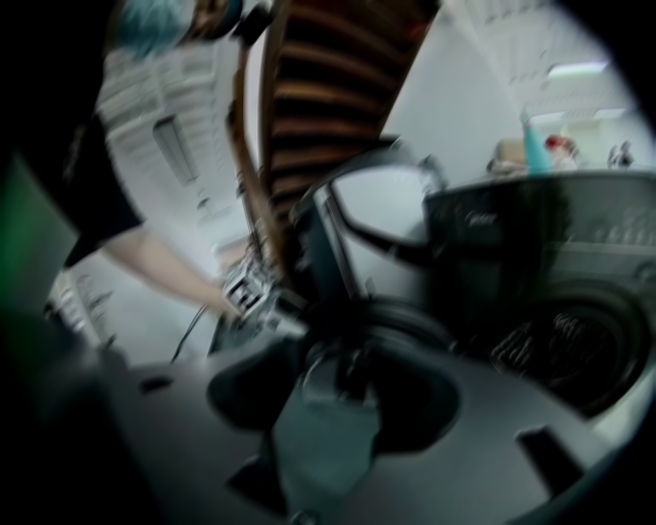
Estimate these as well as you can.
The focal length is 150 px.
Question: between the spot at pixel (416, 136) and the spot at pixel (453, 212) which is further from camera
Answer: The spot at pixel (416, 136) is farther.

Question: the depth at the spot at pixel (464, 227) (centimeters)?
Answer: The camera is 20.7 centimeters from the spot at pixel (464, 227).

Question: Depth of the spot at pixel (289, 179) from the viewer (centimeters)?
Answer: Looks like 138.0 centimeters.

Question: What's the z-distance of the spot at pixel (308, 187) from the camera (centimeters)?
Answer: Roughly 153.5 centimeters.

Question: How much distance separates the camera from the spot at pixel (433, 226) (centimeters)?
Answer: Roughly 26.3 centimeters.

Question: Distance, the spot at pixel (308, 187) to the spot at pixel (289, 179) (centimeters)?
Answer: ~22.5 centimeters

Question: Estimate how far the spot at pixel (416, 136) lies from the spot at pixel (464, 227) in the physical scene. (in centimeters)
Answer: Roughly 161.2 centimeters.

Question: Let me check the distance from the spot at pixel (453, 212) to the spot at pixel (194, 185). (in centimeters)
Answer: I get 356.1 centimeters.

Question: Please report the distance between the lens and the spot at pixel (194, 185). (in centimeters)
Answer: About 209.7 centimeters.

